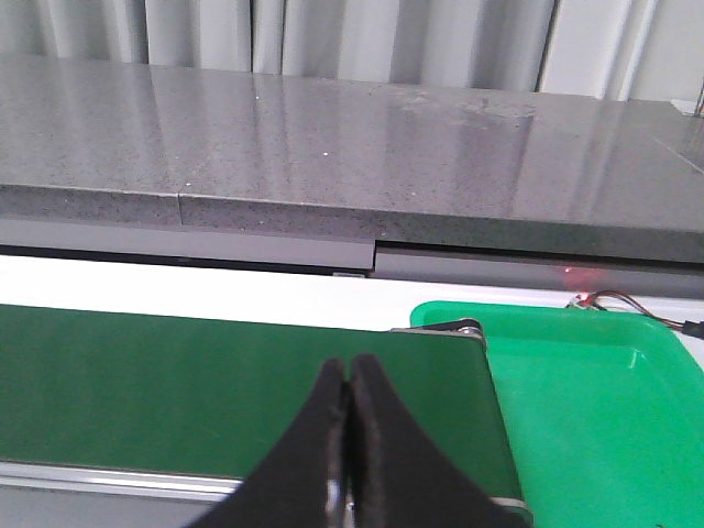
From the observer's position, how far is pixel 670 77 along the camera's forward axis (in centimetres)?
112.7

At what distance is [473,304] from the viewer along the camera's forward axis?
1.859ft

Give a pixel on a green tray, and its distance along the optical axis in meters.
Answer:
[594, 406], 0.488 meters

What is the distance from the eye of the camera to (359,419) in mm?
87

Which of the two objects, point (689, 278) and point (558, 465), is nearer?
point (558, 465)

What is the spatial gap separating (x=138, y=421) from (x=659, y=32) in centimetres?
118.1

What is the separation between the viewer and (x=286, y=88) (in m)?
1.045

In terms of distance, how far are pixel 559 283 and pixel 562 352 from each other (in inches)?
5.07

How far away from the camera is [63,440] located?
340mm

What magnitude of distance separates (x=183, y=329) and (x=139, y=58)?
0.898m

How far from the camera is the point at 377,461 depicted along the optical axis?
0.244ft

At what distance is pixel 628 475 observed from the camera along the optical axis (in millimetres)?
423

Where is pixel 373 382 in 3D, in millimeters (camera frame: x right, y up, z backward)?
(5, -24, -98)

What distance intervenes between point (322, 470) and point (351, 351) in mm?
361

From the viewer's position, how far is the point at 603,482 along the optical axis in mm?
416

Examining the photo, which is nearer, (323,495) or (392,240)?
(323,495)

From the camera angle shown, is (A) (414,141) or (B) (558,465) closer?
(B) (558,465)

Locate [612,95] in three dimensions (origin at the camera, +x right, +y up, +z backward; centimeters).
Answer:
(55.3, 32.7, -114.4)

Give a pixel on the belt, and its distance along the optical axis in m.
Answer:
(198, 373), 0.398 m
